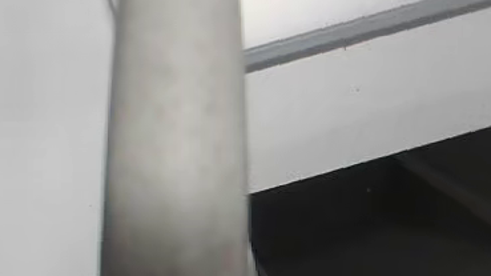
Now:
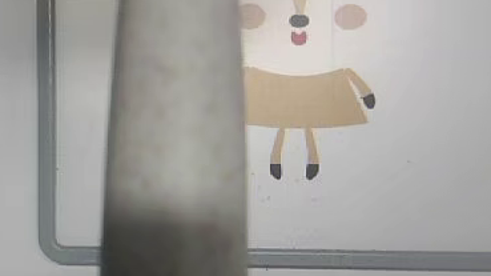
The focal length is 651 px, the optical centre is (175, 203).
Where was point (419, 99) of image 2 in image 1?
out of view
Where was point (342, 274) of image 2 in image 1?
[415, 30]
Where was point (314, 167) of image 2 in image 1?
out of view
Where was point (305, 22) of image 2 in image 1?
out of view
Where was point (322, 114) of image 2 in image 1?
out of view
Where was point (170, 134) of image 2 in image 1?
moved
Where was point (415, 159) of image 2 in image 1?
out of view
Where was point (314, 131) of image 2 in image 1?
out of view
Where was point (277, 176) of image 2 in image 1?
out of view
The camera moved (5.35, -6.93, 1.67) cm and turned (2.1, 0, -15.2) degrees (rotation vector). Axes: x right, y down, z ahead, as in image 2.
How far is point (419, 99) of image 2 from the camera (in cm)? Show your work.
Same point in image 1: out of view, so can't triangulate
Depth ≈ 28.3 cm
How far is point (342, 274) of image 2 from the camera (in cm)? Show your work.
Same point in image 1: (415, 30)
Lens distortion: small
Corrected for the turn = (415, 30) rotated by (-2.1, 0, 15.2) degrees = (447, 123)
Disparity in y = 123 − 274 = -151 px
Pixels from centre = 123 − 203 = -80 px
Depth = (focal length × move down − pixels from centre × move ahead) ÷ disparity = (651 × (-6.93) − (-80) × 1.67) ÷ (-151) = (-4511.43 − (-133.6)) ÷ (-151) = -4377.83 ÷ (-151) = 29.0 cm
